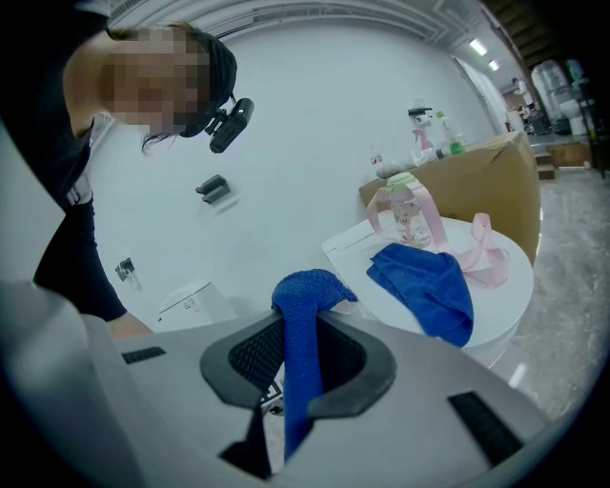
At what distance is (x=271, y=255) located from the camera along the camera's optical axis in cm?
89.9

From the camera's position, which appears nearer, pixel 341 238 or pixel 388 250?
pixel 388 250

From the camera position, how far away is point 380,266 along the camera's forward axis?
0.327m

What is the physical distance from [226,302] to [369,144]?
1376mm

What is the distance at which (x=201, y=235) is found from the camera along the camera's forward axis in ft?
2.738

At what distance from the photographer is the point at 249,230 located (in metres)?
0.861

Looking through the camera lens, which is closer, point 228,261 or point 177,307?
point 177,307

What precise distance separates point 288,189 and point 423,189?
2.371 feet

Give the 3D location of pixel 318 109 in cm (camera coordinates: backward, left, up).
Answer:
(-77.8, -11.0, 89.3)

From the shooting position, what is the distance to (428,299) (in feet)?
0.596

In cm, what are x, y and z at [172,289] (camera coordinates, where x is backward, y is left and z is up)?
(-86.8, 102.8, -38.9)

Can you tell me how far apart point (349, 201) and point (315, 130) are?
52.1cm

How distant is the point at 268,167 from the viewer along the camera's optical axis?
2.656 ft

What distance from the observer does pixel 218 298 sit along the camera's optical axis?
0.695 metres

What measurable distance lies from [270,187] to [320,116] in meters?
0.601

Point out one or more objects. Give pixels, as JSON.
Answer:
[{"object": "blue cloth", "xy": [303, 315]}, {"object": "white rounded fixture", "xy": [496, 324]}]

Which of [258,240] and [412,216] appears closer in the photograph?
[412,216]

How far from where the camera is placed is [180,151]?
722 mm
